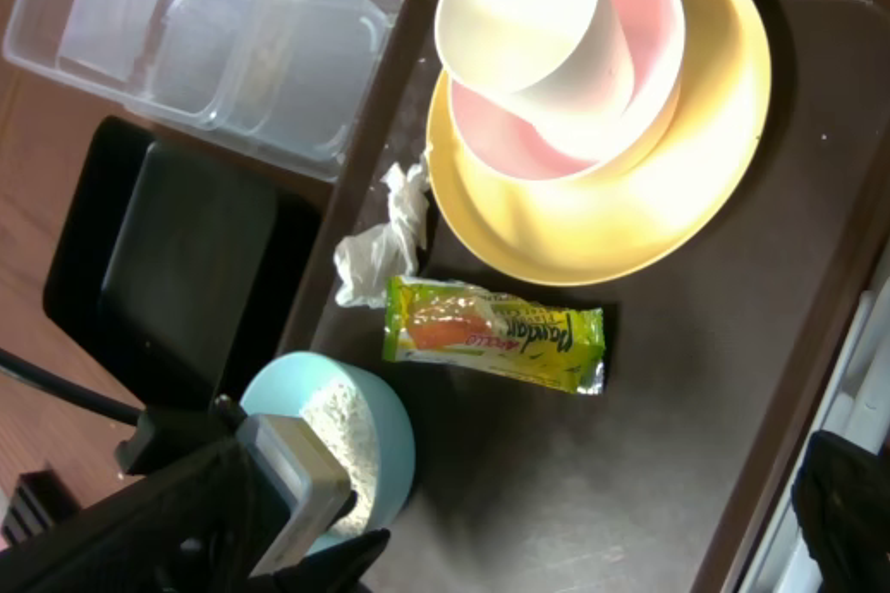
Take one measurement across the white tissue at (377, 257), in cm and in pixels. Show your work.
True size ≈ 8.9 cm
Opposite edges: (346, 304), (428, 180)
Size in pixels = √((428 - 346)² + (304 - 180)²) = 149 px
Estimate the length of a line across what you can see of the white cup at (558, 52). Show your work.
True size ≈ 7.9 cm
Opposite edges: (438, 52), (627, 52)
Size in pixels = 627 - 438 = 189 px
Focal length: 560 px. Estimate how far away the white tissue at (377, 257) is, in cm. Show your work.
Depth = focal length × true size / size in pixels = 560 × 8.9 / 149 = 33.4 cm
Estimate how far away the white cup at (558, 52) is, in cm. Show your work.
Depth = focal length × true size / size in pixels = 560 × 7.9 / 189 = 23.4 cm
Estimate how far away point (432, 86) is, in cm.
35.4
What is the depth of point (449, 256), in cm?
33.2
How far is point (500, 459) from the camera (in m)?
0.301
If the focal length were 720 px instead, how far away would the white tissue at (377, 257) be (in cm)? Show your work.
Depth = focal length × true size / size in pixels = 720 × 8.9 / 149 = 43.0 cm
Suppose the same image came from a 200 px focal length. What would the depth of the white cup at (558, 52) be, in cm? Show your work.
Depth = focal length × true size / size in pixels = 200 × 7.9 / 189 = 8.4 cm
